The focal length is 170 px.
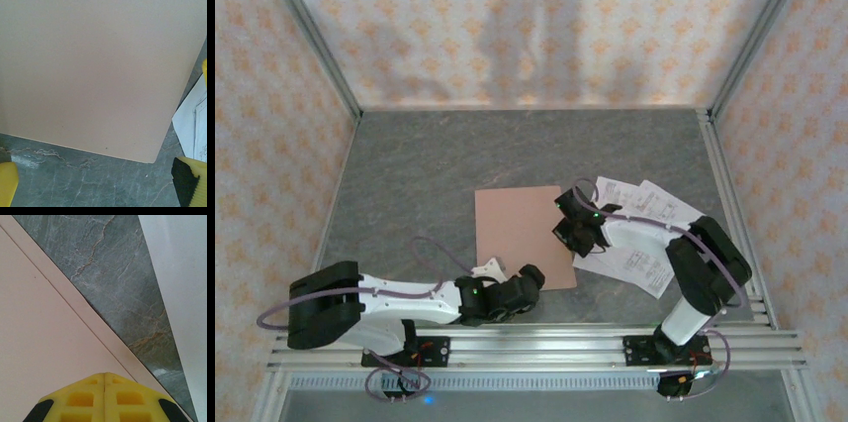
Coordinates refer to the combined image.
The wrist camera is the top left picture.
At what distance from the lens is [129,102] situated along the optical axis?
0.494 ft

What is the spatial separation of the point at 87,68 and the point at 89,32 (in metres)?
0.023

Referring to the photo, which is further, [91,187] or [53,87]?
[91,187]

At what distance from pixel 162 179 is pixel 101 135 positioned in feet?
0.452

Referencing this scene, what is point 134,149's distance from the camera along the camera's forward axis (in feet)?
0.566

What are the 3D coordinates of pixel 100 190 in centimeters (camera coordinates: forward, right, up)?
(15.3, -0.3, -7.9)

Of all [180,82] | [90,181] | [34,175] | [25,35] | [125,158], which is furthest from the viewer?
[180,82]

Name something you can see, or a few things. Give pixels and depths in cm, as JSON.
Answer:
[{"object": "printed sheet", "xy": [205, 129], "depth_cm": 28.4}, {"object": "folder", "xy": [76, 68], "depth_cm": 11.1}]

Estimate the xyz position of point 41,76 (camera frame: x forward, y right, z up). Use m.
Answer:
(0.097, -0.036, 0.016)

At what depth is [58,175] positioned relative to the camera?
12.1 cm

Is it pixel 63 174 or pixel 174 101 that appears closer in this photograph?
pixel 63 174

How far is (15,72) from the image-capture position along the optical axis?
88 mm

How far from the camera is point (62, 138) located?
11.6 cm

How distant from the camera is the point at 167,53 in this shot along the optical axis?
0.169 meters

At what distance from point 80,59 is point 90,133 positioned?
0.056 meters

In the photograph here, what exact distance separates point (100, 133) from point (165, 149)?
4.50 inches

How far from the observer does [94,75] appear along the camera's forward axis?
0.121m

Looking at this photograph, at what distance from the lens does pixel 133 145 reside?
6.66 inches
